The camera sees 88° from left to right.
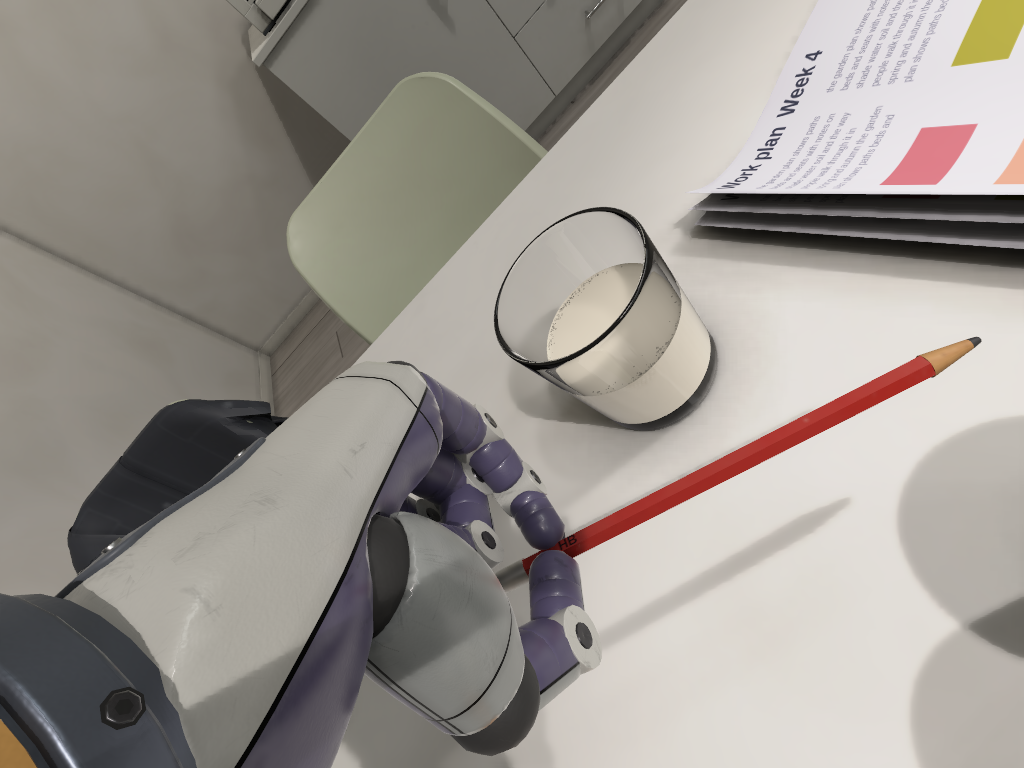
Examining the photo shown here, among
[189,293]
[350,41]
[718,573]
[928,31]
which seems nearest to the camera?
[718,573]

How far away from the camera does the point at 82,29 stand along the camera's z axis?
1681 millimetres

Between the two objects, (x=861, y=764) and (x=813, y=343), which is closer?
(x=861, y=764)

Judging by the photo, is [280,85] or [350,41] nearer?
[350,41]

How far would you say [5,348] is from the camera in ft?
5.210

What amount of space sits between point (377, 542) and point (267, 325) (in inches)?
106.14

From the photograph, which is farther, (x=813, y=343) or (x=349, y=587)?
(x=813, y=343)

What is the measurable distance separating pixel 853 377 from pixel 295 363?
244.3cm

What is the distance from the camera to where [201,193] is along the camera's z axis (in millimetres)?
2082

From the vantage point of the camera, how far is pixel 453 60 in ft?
5.306

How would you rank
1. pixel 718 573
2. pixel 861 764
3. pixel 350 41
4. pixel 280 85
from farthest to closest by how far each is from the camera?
pixel 280 85
pixel 350 41
pixel 718 573
pixel 861 764

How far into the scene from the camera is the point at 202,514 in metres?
0.080

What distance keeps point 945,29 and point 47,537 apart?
70.52 inches

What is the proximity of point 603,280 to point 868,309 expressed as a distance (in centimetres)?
12.0

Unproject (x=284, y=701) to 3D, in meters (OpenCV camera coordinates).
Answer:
(-0.028, 0.040, 0.066)

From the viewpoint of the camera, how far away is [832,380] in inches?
9.26

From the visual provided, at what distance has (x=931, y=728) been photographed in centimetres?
17.2

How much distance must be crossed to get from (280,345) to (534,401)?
2.532 m

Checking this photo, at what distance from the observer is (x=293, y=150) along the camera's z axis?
210.8cm

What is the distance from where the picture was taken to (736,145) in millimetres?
326

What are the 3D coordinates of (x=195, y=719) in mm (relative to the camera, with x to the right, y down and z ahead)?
(-36, 38, 60)

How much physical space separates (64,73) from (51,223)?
0.537 metres

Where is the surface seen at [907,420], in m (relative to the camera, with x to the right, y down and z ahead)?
(0.157, 0.015, 0.212)
